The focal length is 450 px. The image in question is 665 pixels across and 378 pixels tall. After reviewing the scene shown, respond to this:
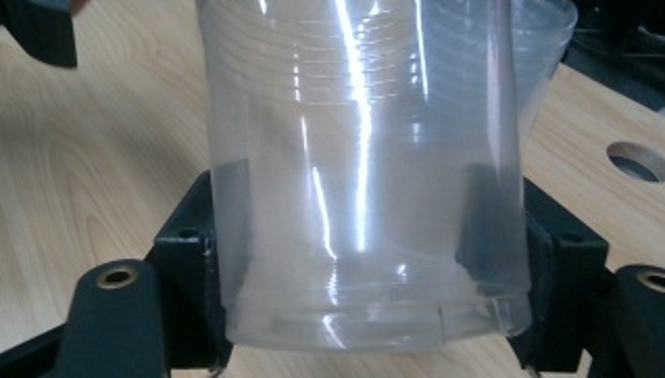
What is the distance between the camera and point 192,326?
74 mm

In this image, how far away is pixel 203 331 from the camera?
0.243 ft

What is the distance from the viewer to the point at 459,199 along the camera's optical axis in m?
0.07

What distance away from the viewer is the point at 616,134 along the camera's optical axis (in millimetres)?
410

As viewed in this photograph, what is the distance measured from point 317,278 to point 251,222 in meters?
0.01

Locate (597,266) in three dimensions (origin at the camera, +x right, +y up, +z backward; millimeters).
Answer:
(41, -12, -73)

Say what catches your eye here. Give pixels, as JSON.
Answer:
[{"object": "single clear cup", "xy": [361, 136]}]

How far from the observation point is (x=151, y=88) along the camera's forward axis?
0.40m

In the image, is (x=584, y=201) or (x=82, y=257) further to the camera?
(x=584, y=201)

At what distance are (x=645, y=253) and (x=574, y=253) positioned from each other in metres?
0.30

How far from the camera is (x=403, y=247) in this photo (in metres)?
0.07

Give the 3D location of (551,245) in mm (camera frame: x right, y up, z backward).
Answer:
(34, -9, -73)

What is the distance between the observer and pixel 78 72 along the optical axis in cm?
40.6

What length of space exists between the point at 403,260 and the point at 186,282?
34 mm

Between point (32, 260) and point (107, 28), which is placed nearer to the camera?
point (32, 260)

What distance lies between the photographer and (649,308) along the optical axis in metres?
0.06

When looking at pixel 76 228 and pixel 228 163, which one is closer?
pixel 228 163
